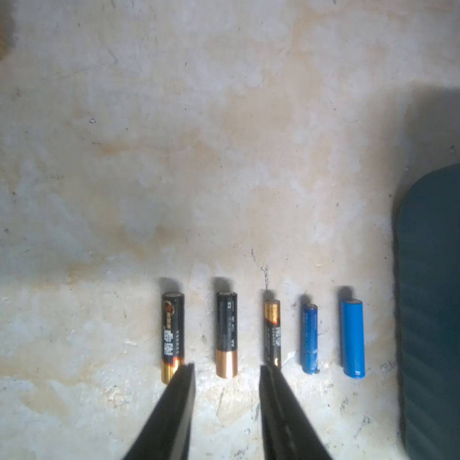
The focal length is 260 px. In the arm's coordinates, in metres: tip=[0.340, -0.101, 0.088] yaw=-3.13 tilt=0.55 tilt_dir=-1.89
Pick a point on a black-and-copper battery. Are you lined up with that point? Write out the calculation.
Black-and-copper battery: pixel (226, 340)
Where the gripper would land: (214, 323)
Gap right in the image ≈ 0.007 m
Gap up in the image ≈ -0.010 m
Image right, in the arm's axes = (cos(yaw), sin(yaw)) = (cos(-3.13), sin(-3.13)) = (-1.000, -0.012)
Image up, in the arm's axes = (-sin(yaw), cos(yaw)) = (0.012, -1.000)
Move = gap right * image right + gap up * image up = 0.007 * (-1.000, -0.012) + (-0.010) * (0.012, -1.000) = (-0.007, 0.010) m
Goal = tip + move = (0.340, -0.101) + (-0.007, 0.010) = (0.333, -0.091) m
Length of the move = sqrt((-0.007)^2 + 0.010^2) = 0.012 m
Lined up (within 0.02 m)? 0.012 < 0.02, so yes
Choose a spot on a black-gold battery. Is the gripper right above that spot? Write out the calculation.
Black-gold battery: pixel (172, 299)
Where the gripper would land: (214, 323)
Gap right in the image ≈ -0.026 m
Gap up in the image ≈ 0.015 m
Image right, in the arm's axes = (cos(yaw), sin(yaw)) = (cos(-3.13), sin(-3.13)) = (-1.000, -0.012)
Image up, in the arm's axes = (-sin(yaw), cos(yaw)) = (0.012, -1.000)
Move = gap right * image right + gap up * image up = -0.026 * (-1.000, -0.012) + 0.015 * (0.012, -1.000) = (0.026, -0.015) m
Goal = tip + move = (0.340, -0.101) + (0.026, -0.015) = (0.366, -0.116) m
Length of the move = sqrt(0.026^2 + (-0.015)^2) = 0.030 m
Lined up (within 0.02 m)? 0.030 >= 0.02, so no
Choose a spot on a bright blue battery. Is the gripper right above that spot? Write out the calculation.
Bright blue battery: pixel (351, 307)
Where the gripper would land: (214, 323)
Gap right in the image ≈ 0.093 m
Gap up in the image ≈ 0.005 m
Image right, in the arm's axes = (cos(yaw), sin(yaw)) = (cos(-3.13), sin(-3.13)) = (-1.000, -0.012)
Image up, in the arm's axes = (-sin(yaw), cos(yaw)) = (0.012, -1.000)
Move = gap right * image right + gap up * image up = 0.093 * (-1.000, -0.012) + 0.005 * (0.012, -1.000) = (-0.093, -0.006) m
Goal = tip + move = (0.340, -0.101) + (-0.093, -0.006) = (0.247, -0.107) m
Length of the move = sqrt((-0.093)^2 + (-0.006)^2) = 0.093 m
Lined up (within 0.02 m)? 0.093 >= 0.02, so no
